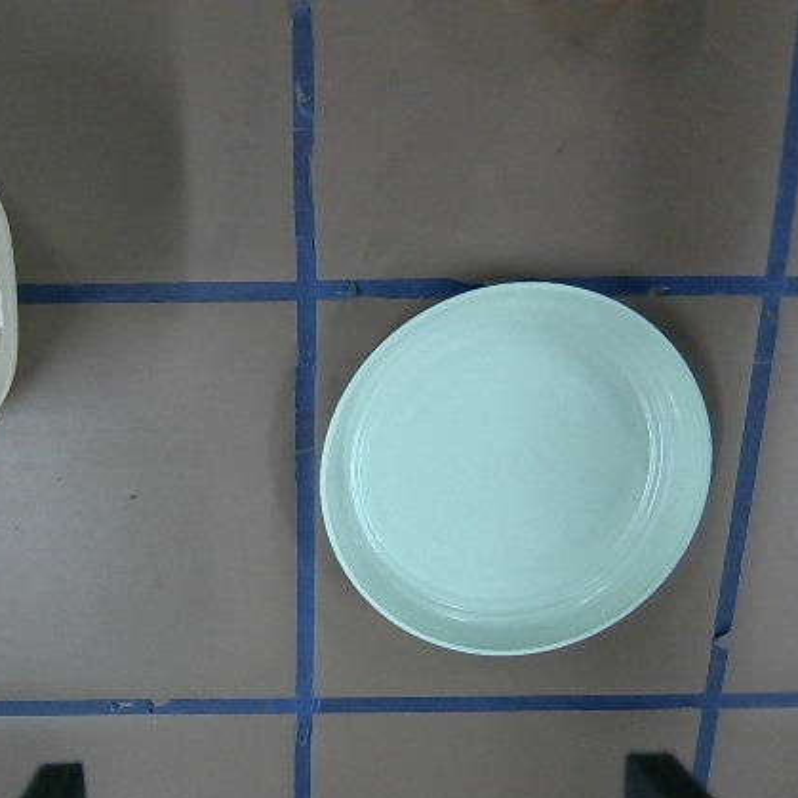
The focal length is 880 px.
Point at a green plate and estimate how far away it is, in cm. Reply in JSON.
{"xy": [518, 448], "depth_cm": 46.3}
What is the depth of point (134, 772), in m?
0.53
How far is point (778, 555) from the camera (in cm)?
48.8
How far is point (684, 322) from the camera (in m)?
0.45
